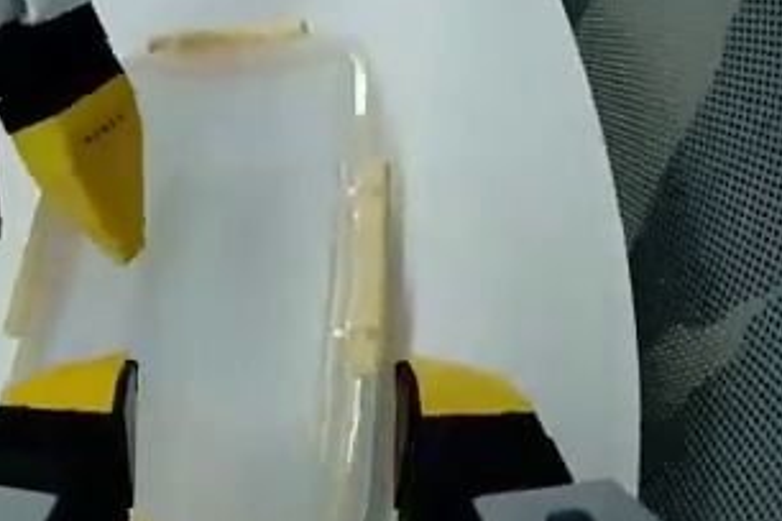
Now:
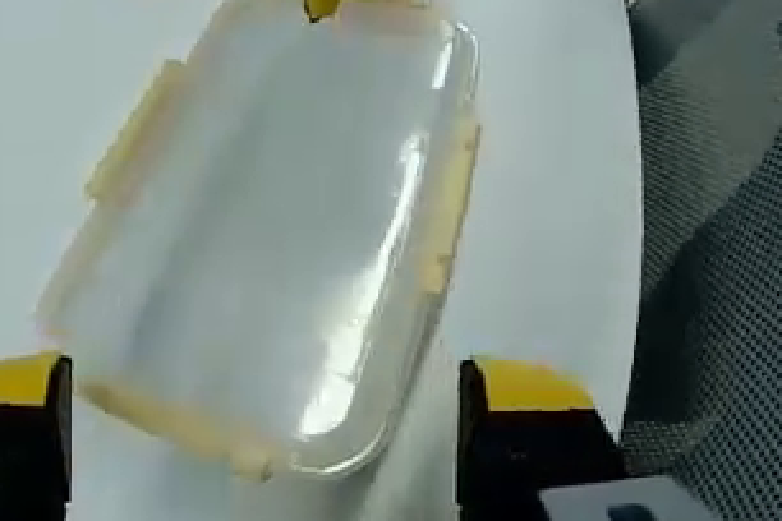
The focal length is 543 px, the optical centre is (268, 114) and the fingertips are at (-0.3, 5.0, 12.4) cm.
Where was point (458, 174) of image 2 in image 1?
[376, 224]
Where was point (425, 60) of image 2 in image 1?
[328, 89]
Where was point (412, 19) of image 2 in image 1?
[300, 51]
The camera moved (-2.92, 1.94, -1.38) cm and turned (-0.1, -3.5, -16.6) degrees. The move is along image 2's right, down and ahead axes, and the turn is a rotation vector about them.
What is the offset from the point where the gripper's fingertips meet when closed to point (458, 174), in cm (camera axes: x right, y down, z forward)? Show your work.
Match in image 1: (376, 224)
Lens distortion: too large to triangulate
Estimated depth: about 16.6 cm
Right of the camera: about 6.1 cm
Down from the camera: about 2.0 cm
From the fingertips = (right, down, depth) - fingertips = (6.1, 2.0, 16.6) - (-0.3, 5.0, 12.4) = (6.4, -3.0, 4.2) cm
Would the fingertips close on that exact spot? no
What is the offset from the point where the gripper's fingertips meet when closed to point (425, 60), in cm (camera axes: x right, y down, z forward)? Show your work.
Match in image 1: (328, 89)
Lens distortion: too large to triangulate
Estimated depth: about 20.2 cm
Right of the camera: about 6.0 cm
Down from the camera: about -2.1 cm
From the fingertips = (right, down, depth) - fingertips = (6.0, -2.1, 20.2) - (-0.3, 5.0, 12.4) = (6.3, -7.1, 7.8) cm
Would the fingertips close on that exact spot? no
